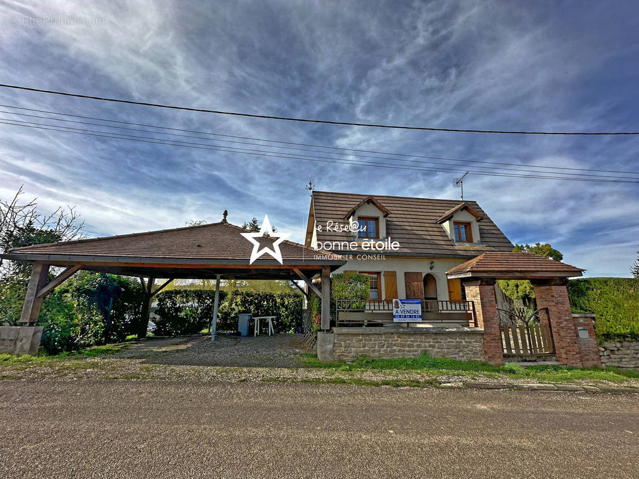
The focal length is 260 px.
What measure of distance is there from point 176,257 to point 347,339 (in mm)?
5628

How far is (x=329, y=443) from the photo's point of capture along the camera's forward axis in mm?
3229

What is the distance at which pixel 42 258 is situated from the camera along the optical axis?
296 inches

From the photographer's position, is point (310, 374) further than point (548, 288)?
No

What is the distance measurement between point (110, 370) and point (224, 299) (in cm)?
792

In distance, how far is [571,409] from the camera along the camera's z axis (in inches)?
183

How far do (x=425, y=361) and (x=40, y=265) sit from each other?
11.7m

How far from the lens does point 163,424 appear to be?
3.61 m

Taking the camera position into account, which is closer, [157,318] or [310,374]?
[310,374]

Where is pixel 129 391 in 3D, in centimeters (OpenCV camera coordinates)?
(-349, 280, 486)

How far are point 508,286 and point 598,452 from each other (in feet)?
25.2

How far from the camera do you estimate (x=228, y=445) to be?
3.12 meters

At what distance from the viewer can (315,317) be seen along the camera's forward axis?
9523mm

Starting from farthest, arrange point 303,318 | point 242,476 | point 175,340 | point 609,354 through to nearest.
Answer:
point 303,318
point 175,340
point 609,354
point 242,476

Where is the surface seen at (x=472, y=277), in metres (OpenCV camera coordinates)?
(4.71, 1.17, 8.16)

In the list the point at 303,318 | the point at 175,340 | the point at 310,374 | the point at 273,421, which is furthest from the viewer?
the point at 303,318

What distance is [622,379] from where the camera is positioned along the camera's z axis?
6723mm

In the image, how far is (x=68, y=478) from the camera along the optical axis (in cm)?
248

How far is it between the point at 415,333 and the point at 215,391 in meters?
5.67

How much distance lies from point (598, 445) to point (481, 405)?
154 cm

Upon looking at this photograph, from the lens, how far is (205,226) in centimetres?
1088

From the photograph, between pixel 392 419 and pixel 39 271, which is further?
pixel 39 271

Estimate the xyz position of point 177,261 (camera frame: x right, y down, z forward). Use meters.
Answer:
(-4.17, 0.64, 7.75)
